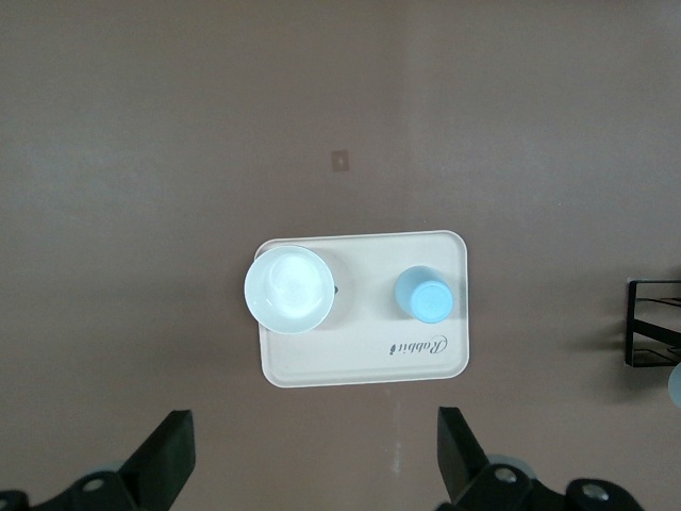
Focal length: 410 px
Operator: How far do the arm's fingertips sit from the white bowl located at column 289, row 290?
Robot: 16.6 inches
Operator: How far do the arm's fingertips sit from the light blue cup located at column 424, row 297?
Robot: 13.9 inches
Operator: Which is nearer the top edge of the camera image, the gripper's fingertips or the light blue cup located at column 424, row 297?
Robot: the light blue cup located at column 424, row 297
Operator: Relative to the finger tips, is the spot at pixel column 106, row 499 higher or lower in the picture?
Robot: lower
